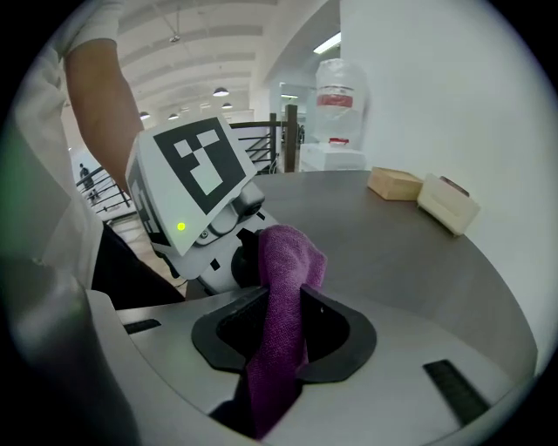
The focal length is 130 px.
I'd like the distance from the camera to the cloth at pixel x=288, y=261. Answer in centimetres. about 8.8 centimetres
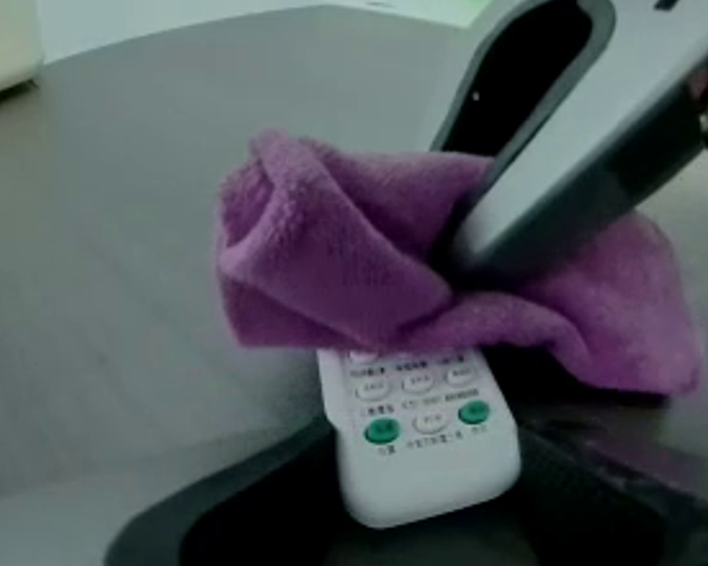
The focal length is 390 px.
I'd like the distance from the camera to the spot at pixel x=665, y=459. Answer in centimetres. about 9.7 centimetres
